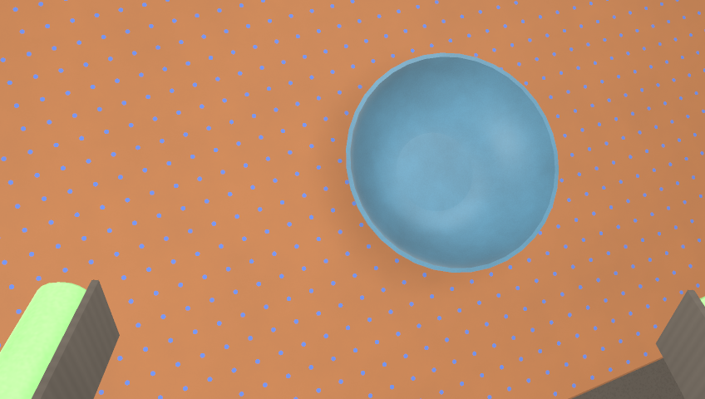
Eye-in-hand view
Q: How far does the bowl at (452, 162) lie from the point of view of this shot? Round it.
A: It's 43 cm away.
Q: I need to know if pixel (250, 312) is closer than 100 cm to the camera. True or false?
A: true
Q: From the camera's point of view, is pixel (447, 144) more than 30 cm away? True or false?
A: true
